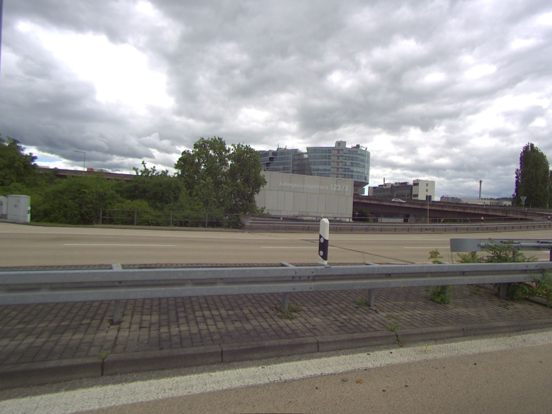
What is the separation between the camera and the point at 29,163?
32.7m

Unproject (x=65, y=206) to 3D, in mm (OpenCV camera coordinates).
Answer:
(-14962, -60, 24169)

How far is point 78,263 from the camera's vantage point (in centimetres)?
693

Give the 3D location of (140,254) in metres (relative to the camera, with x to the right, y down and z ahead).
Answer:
(-3.46, 1.16, 8.67)

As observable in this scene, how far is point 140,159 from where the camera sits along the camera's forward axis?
29.8m

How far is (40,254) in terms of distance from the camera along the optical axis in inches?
315

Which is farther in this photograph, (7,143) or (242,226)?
(7,143)

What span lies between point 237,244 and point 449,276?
7.87m

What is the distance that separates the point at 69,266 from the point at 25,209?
75.8ft

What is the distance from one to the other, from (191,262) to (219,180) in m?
50.3

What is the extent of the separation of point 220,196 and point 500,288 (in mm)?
48979

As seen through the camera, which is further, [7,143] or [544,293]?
[7,143]

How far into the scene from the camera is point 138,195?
26974 millimetres

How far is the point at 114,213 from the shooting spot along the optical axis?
76.9 ft

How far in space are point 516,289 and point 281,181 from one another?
241 feet

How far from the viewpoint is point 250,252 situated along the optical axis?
9.95 meters

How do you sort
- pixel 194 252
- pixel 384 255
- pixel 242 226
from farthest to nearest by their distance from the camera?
pixel 242 226
pixel 384 255
pixel 194 252

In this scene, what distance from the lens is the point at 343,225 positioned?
1068 inches

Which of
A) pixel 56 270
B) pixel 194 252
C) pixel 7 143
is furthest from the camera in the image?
pixel 7 143

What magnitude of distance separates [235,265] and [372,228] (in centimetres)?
2285

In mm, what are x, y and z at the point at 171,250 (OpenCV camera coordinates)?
(-2907, 1172, 9414)

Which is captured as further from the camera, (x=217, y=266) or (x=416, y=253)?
(x=416, y=253)

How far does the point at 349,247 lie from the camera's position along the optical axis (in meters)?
12.3
